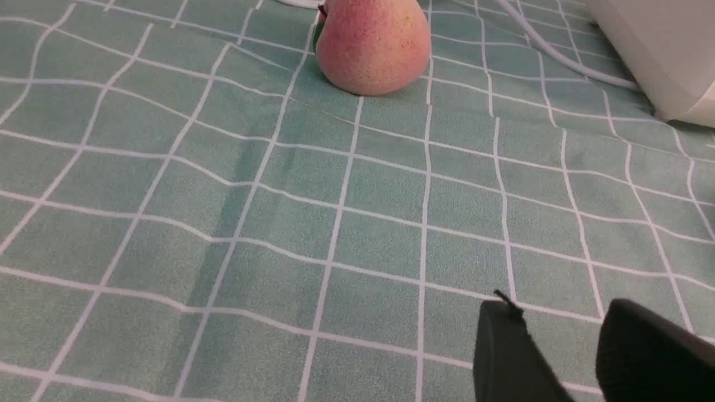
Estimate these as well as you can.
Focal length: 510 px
distance from camera to the spot at x=397, y=16: 302 mm
distance from camera to the spot at x=159, y=158: 254 mm
distance from camera to the spot at x=203, y=127: 278 mm
distance from camera to the spot at x=122, y=66: 293 mm
distance from camera to the spot at x=528, y=109: 390 mm
distance from camera to the spot at x=358, y=330: 218 mm
depth to the spot at x=39, y=35: 293 mm
Distance (the spot at x=528, y=109, the spot at x=397, y=16): 144 mm
